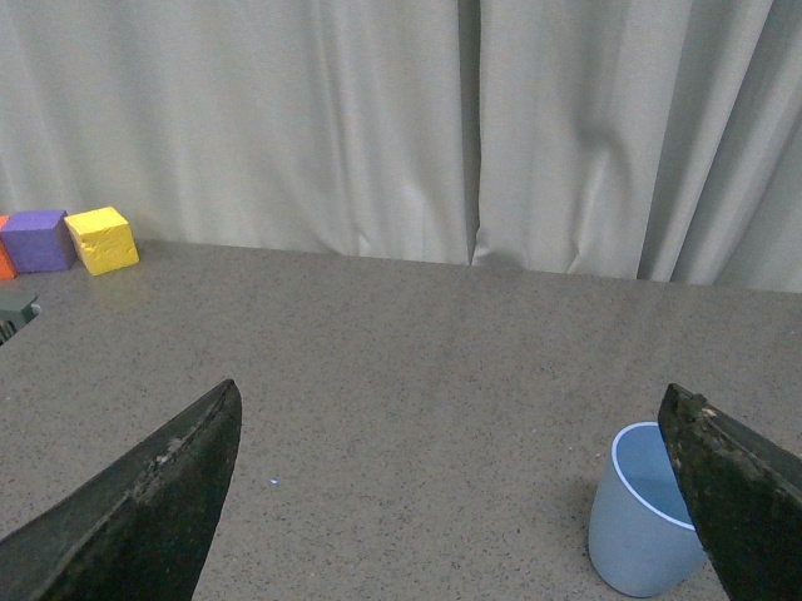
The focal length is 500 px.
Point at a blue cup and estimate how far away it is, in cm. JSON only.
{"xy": [639, 527], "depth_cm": 28.8}
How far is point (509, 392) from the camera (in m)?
0.495
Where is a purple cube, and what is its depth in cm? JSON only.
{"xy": [38, 239], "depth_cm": 61.7}
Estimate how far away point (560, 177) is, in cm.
63.8
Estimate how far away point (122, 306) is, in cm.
58.9
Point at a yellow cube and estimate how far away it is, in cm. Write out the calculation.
Position in the image: (102, 239)
Edge pixels: (93, 210), (112, 270)
Size in the image = √((112 − 93)² + (270 − 210)²) = 63 px
Real size ≈ 8.3 cm
Depth = focal length × real size / size in the image = 500 × 8.3 / 63 = 65.9 cm
